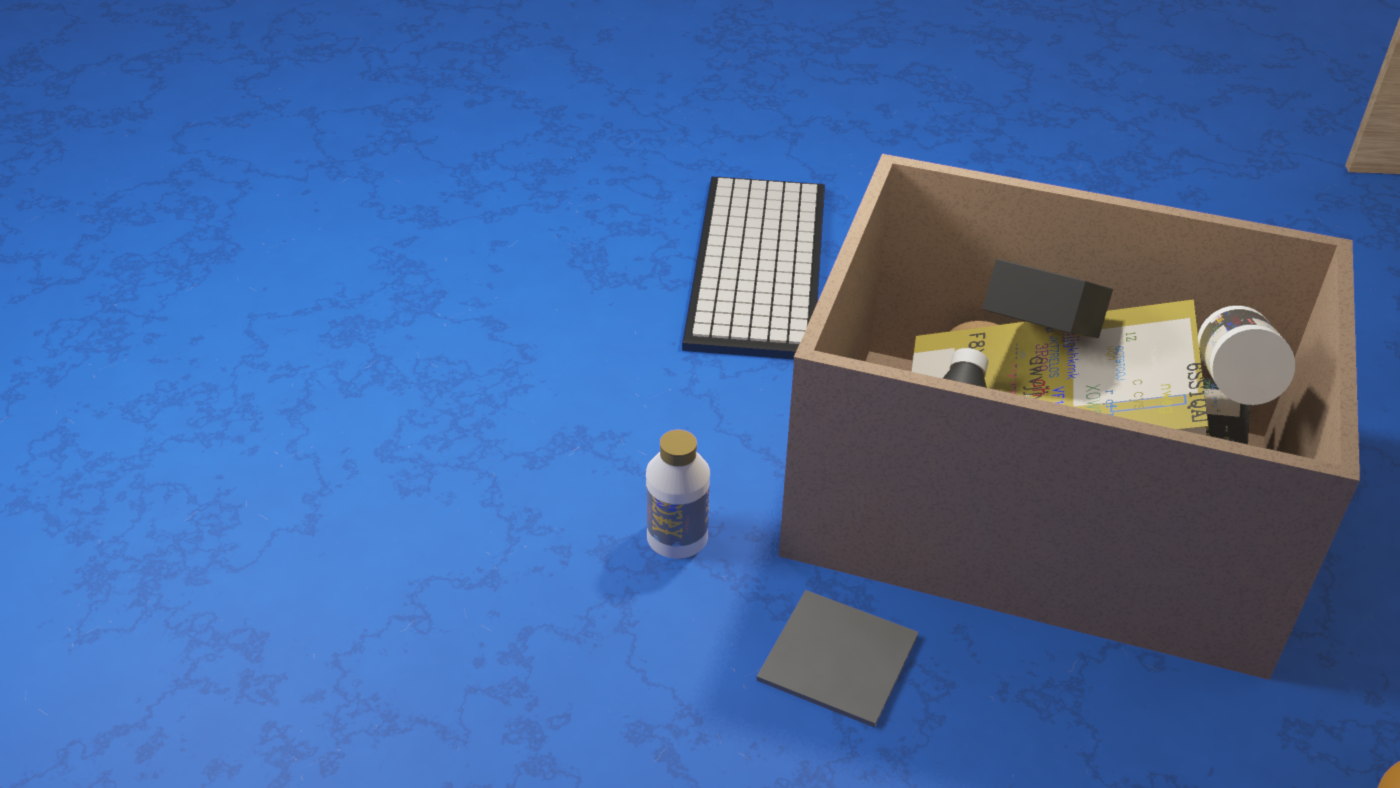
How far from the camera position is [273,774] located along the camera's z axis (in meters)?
1.041

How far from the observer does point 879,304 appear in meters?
1.371

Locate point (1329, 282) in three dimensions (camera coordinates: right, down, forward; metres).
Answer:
(0.521, -0.092, 1.182)

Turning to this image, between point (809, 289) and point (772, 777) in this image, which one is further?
point (809, 289)

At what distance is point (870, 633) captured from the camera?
1141mm

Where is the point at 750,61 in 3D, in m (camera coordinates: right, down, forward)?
(0.066, -0.432, 1.857)

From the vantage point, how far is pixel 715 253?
150.7cm

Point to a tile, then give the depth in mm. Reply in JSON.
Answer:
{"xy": [838, 658], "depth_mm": 1122}

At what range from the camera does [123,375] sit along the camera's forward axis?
4.494 ft

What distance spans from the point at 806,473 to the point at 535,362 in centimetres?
36.8

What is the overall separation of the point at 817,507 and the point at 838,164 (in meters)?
0.633

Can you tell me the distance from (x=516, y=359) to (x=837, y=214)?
0.422 meters

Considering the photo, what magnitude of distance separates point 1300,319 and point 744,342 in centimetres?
50.4

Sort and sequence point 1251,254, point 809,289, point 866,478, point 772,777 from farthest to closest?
point 809,289 → point 1251,254 → point 866,478 → point 772,777

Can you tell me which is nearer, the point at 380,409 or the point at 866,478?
the point at 866,478

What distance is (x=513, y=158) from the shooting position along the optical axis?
167.1 centimetres

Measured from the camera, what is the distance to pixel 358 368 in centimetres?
138.3

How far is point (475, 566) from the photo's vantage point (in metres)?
1.195

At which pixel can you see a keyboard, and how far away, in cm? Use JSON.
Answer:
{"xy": [756, 268], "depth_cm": 149.3}
